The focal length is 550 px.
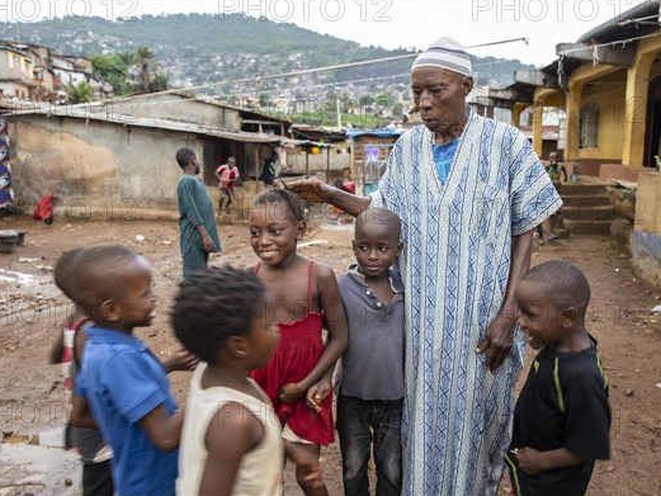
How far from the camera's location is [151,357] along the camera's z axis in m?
1.50

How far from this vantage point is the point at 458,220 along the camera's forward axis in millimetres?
1865

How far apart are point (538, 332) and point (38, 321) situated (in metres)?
5.42

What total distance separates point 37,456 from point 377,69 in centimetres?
5574

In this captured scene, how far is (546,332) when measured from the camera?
1.52 metres

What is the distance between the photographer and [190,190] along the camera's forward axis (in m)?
4.83

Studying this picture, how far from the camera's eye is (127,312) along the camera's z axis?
58.7 inches

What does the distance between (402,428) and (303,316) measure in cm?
56

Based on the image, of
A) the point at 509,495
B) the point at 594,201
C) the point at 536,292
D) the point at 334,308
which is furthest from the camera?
the point at 594,201

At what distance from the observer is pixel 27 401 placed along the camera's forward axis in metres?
3.69

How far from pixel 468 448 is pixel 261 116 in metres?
20.2

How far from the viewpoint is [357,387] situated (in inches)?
73.7

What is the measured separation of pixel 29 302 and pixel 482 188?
6064mm

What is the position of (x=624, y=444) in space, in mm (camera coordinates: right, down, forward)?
(1664, 1111, 3051)

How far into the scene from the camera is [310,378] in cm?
176

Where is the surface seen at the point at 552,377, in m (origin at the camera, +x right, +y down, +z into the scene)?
(0.62, 0.36, 1.51)

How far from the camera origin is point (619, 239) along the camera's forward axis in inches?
358

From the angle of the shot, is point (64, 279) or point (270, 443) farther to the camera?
point (64, 279)

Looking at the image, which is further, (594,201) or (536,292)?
(594,201)

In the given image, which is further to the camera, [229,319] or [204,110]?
[204,110]

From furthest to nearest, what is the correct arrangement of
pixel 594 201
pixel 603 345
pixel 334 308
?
pixel 594 201
pixel 603 345
pixel 334 308

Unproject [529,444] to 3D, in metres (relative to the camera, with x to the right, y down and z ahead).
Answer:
(0.59, 0.59, 1.61)

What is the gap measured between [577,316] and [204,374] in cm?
102
